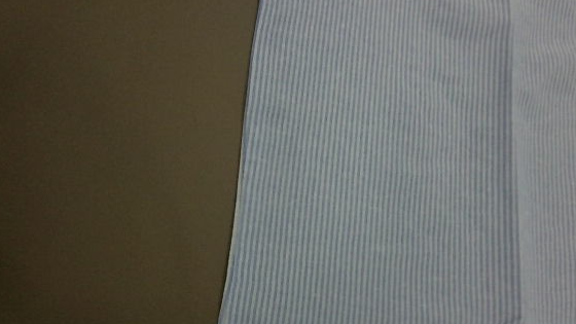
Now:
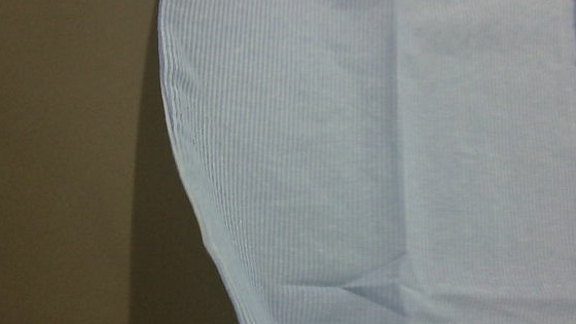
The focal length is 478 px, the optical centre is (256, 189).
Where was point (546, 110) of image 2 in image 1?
out of view
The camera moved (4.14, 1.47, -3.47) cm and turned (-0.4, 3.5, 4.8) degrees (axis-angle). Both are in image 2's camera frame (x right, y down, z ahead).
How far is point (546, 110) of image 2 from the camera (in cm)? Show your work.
In image 1: out of view, so can't triangulate
Depth by eye ≈ 31.1 cm
